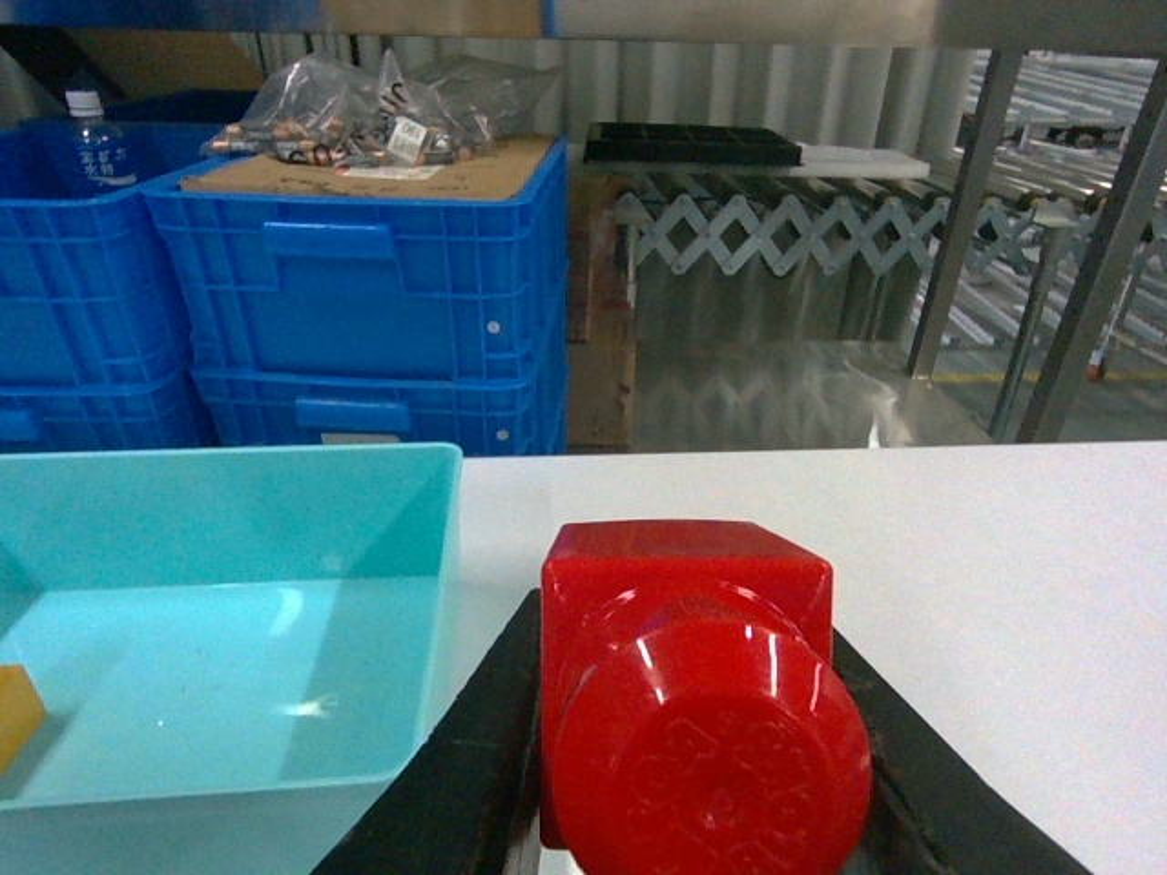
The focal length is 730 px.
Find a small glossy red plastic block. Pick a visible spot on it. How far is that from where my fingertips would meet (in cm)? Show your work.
Where the fingertips would meet: pixel (656, 622), depth ≈ 10.1 cm
Small glossy red plastic block: pixel (706, 748), depth ≈ 6.1 cm
Ahead = object depth − fingertip depth = 6.1 − 10.1 = -4.0 cm
Right of the fingertips ≈ 0.1 cm
Down from the fingertips ≈ 0.2 cm
Distance = √(ahead² + right² + down²) = √((-4.0)² + 0.1² + 0.2²) = 4.0 cm
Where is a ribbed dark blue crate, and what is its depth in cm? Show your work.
Position in the image: (351, 287)
Edge pixels: (358, 196), (378, 378)
Apparent size = √((378 − 358)² + (378 − 196)²) = 183 px
Physical size ≈ 15.8 cm
Depth = focal length × physical size / apparent size = 730 × 15.8 / 183 = 63.0 cm
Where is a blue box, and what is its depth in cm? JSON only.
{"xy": [159, 414], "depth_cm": 65.2}
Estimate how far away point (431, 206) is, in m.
0.581
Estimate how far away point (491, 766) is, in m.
0.068
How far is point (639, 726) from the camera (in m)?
0.061
